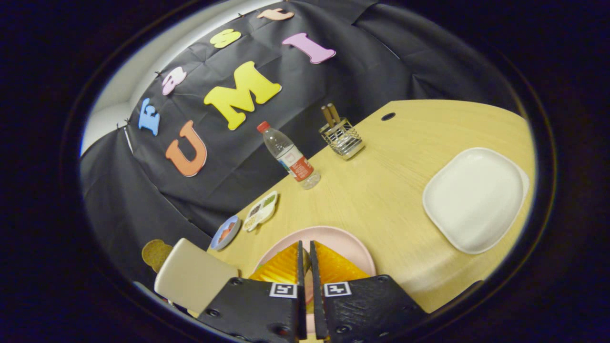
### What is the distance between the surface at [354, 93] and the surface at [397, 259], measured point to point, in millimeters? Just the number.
830

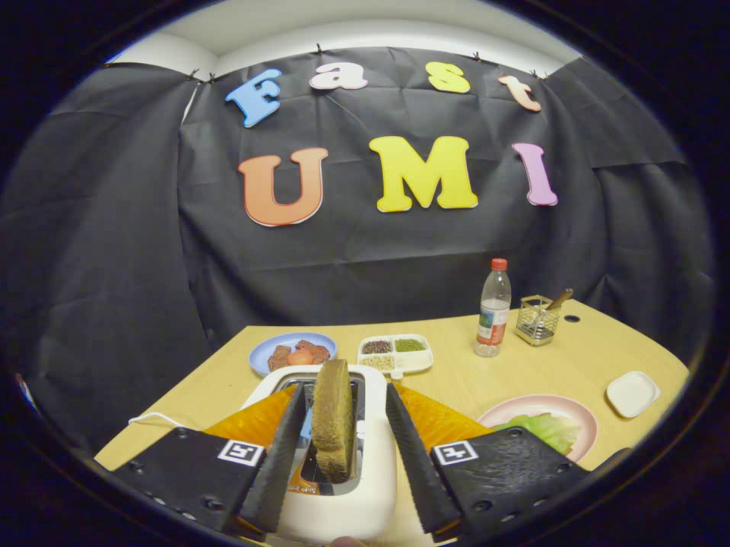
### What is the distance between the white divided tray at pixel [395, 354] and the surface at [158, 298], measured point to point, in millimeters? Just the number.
760

